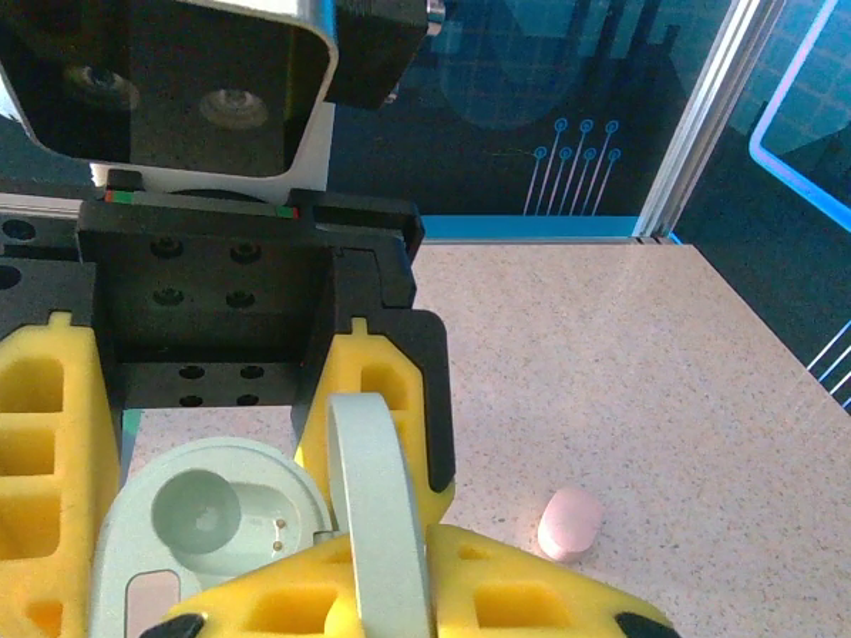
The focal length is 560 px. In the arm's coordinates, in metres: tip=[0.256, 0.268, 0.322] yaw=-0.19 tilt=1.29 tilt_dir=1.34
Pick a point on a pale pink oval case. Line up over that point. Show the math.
Pale pink oval case: at (571, 523)
Going straight down, the gripper lands at: (405, 554)
Offset right in the image ≈ 0.164 m
Offset up in the image ≈ 0.177 m
Image right, in the arm's axes = (cos(yaw), sin(yaw)) = (cos(-0.19), sin(-0.19)) = (0.982, -0.189)
Image up, in the arm's axes = (-sin(yaw), cos(yaw)) = (0.189, 0.982)
Move = offset right × image right + offset up × image up = 0.164 × (0.982, -0.189) + 0.177 × (0.189, 0.982) = (0.195, 0.143) m
Goal = tip + move = (0.256, 0.268) + (0.195, 0.143) = (0.451, 0.411) m
Distance to move = √(0.195² + 0.143²) = 0.242 m
Lined up to begin with (within 0.02 m)? 0.242 ≥ 0.02, so no
